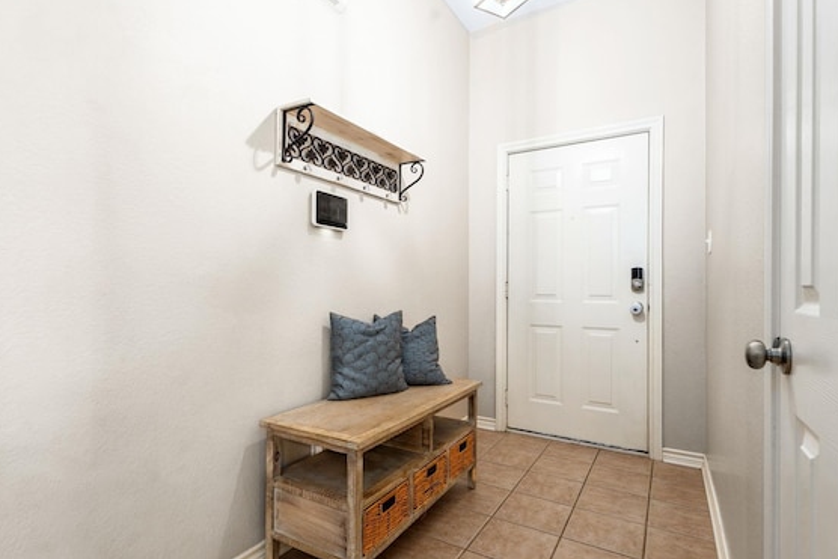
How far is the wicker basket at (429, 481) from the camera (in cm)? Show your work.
Edge pixels: (443, 455), (414, 508)
Physical size ≈ 26.6 cm
Size in the image = √((443 - 414)² + (508 - 455)²) = 60 px
Focal length ≈ 420 px
Distance from the camera = focal length · physical size / size in the image = 420 · 26.6 / 60 = 186.2 cm
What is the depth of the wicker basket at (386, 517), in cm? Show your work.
Edge pixels: (408, 480), (363, 554)
Physical size ≈ 31.4 cm
Size in the image = √((408 - 363)² + (554 - 480)²) = 87 px
Distance from the camera = focal length · physical size / size in the image = 420 · 31.4 / 87 = 151.6 cm
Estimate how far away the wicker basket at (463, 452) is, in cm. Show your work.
Edge pixels: (473, 431), (451, 478)
Physical size ≈ 26.3 cm
Size in the image = √((473 - 451)² + (478 - 431)²) = 52 px
Distance from the camera = focal length · physical size / size in the image = 420 · 26.3 / 52 = 212.4 cm
